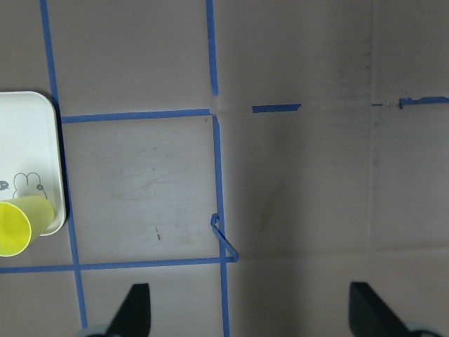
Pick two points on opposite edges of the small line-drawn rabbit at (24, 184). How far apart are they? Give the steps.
Actual size ~ 4.4 cm
Opposite edges: (14, 184), (42, 185)
Size in the image = sqrt((42 - 14)**2 + (185 - 184)**2) = 28 px
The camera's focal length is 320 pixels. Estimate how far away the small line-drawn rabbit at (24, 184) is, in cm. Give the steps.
Distance from the camera = focal length * actual size / size in the image = 320 * 4.4 / 28 = 50.3 cm
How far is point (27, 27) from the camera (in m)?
0.470
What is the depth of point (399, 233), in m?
0.527
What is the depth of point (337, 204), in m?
0.518
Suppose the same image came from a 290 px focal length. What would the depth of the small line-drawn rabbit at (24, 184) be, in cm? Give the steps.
Distance from the camera = focal length * actual size / size in the image = 290 * 4.4 / 28 = 45.6 cm
